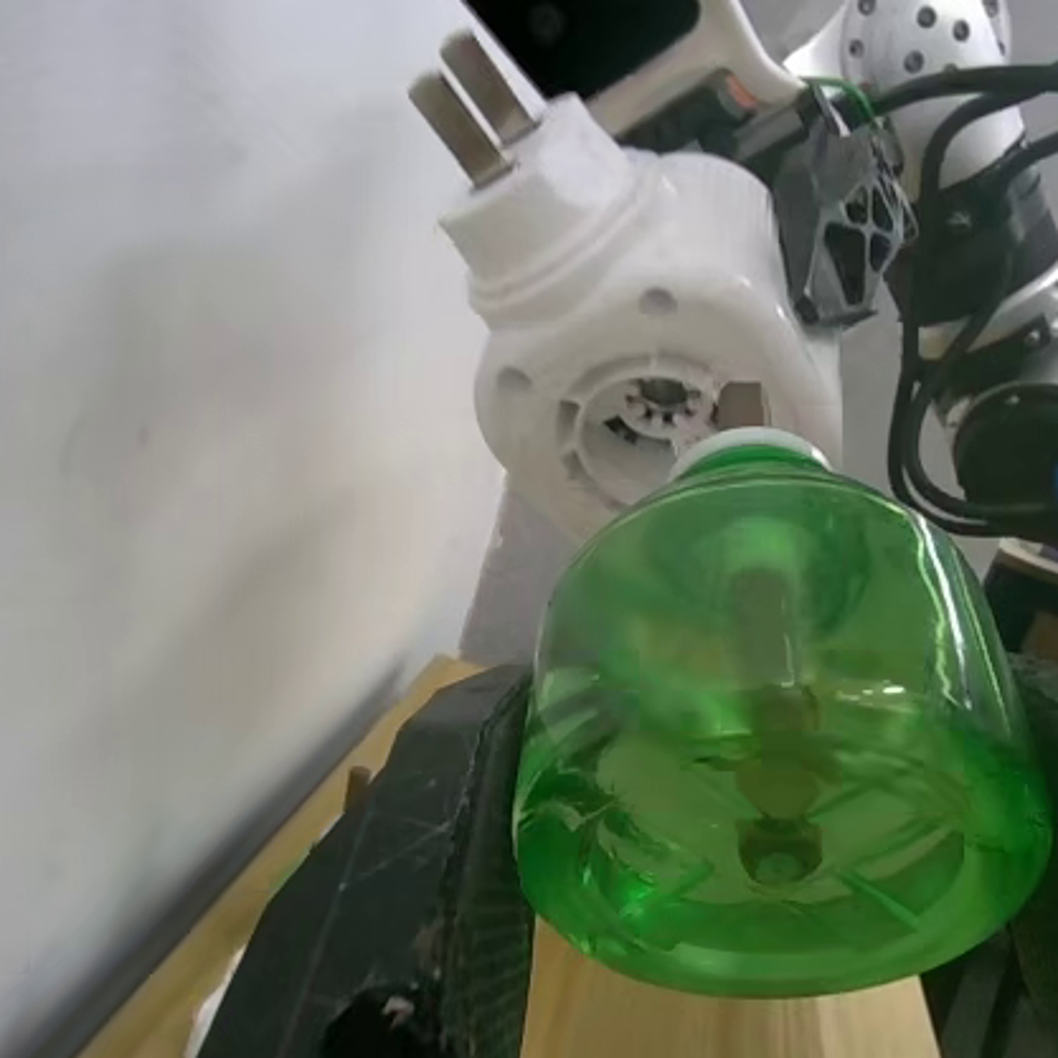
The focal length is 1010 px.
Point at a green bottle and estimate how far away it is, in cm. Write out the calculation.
Position in the image: (777, 785)
Opposite edges: (519, 791), (1002, 650)
Apparent size = sqrt((1002 - 519)^2 + (791 - 650)^2) = 503 px
Physical size: about 4.0 cm
Distance = focal length * physical size / apparent size = 1010 * 4.0 / 503 = 8.0 cm
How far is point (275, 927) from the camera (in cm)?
6.2
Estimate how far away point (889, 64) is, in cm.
28.9
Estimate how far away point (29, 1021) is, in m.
0.29
